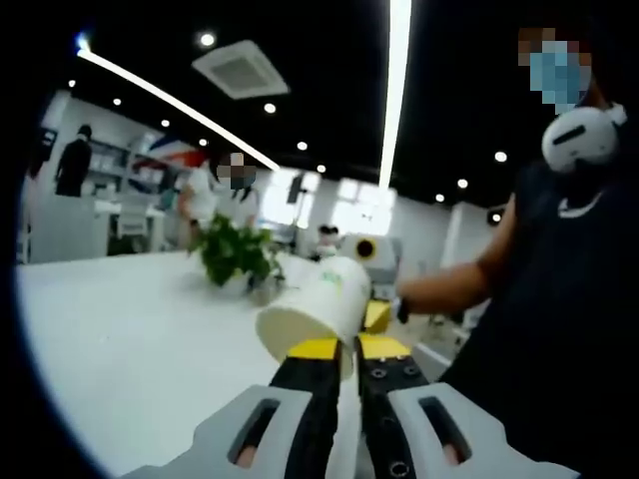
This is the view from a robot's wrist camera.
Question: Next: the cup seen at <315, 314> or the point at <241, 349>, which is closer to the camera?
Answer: The cup seen at <315, 314>

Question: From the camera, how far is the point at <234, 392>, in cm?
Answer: Approximately 31.7 cm

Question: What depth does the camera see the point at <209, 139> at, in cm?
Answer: Approximately 455.1 cm

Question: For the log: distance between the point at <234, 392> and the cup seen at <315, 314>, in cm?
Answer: Approximately 39.8 cm

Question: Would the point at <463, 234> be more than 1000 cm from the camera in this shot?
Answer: No

